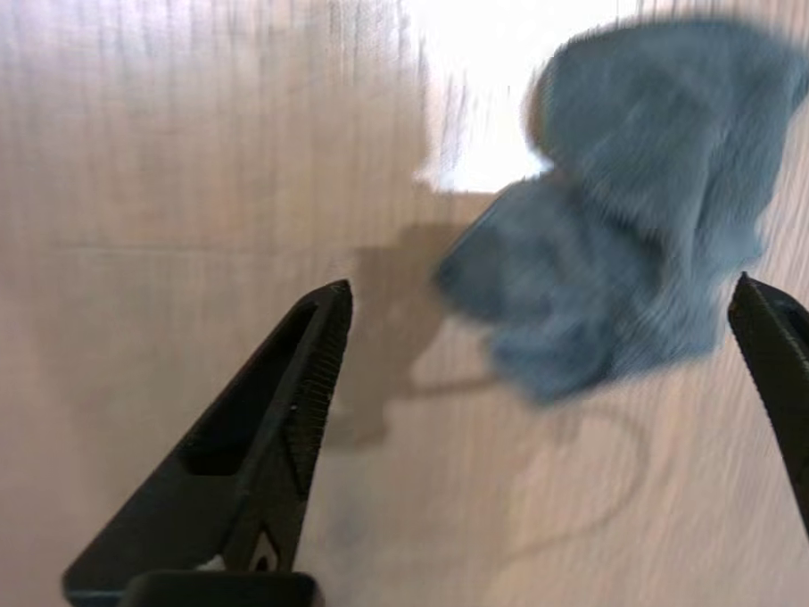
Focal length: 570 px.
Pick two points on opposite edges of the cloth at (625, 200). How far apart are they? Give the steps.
True size ≈ 11.9 cm
Edge pixels: (538, 155), (750, 266)
Apparent size = √((750 − 538)² + (266 − 155)²) = 239 px
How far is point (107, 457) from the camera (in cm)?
28.9
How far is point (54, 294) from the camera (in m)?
0.264
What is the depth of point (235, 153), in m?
0.254
